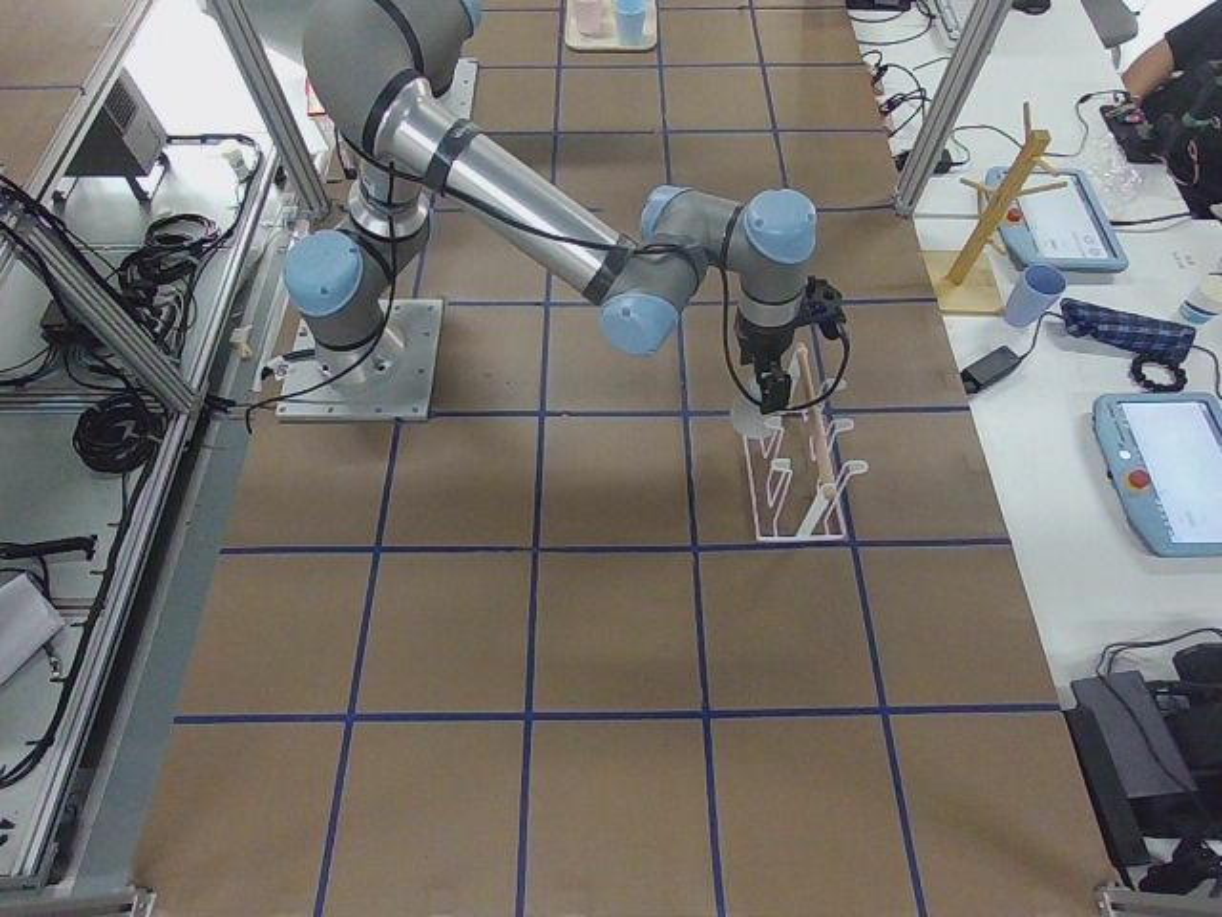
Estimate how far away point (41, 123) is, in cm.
151.0
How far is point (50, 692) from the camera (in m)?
1.590
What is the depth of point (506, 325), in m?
1.271
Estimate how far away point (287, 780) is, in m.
0.908
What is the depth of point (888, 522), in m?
1.077
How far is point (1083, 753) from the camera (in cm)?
91.3
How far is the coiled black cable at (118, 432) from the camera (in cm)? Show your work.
True size ≈ 21.3 cm
Endpoints: (103, 469), (133, 395)
Size in pixels = √((133 - 103)² + (469 - 395)²) = 80 px
Focal length ≈ 700 px
Depth = focal length × true size / size in pixels = 700 × 21.3 / 80 = 186.4 cm
